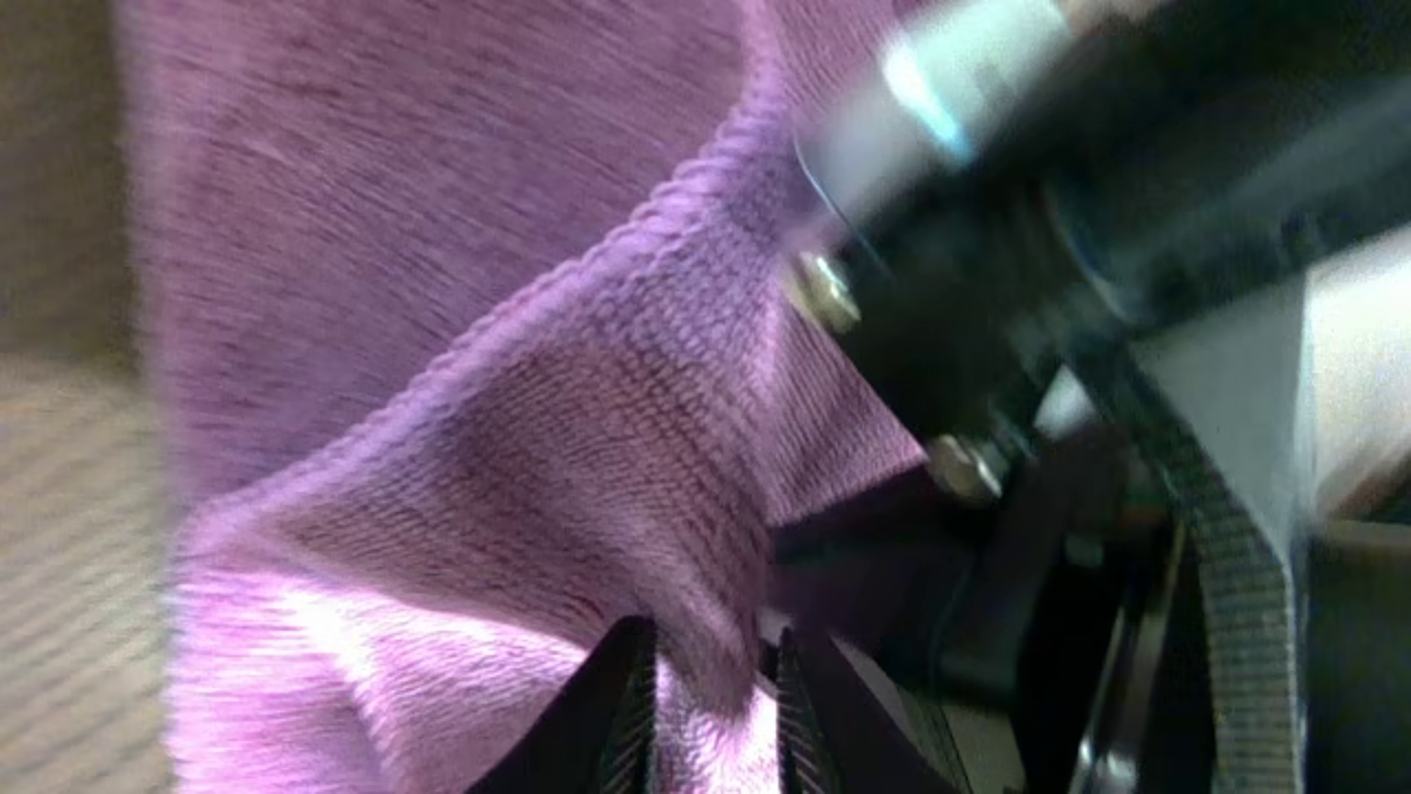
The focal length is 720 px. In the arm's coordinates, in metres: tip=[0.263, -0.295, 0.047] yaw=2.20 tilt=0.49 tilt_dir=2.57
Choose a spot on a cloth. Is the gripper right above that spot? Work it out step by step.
Cloth: at (516, 409)
Where the gripper would land: (597, 519)
Error right in the picture ≈ -0.013 m
Error up in the picture ≈ 0.023 m
Picture right, in the arm's axes = (cos(yaw), sin(yaw)) = (cos(2.20), sin(2.20)) = (-0.589, 0.808)
Picture up, in the arm's axes = (-sin(yaw), cos(yaw)) = (-0.808, -0.589)
Move = error right × picture right + error up × picture up = -0.013 × (-0.589, 0.808) + 0.023 × (-0.808, -0.589) = (-0.011, -0.024) m
New position = tip + move = (0.263, -0.295) + (-0.011, -0.024) = (0.252, -0.319) m
Length of the move = √((-0.011)² + (-0.024)²) = 0.026 m
Lined up (within 0.02 m)? 0.026 ≥ 0.02, so no
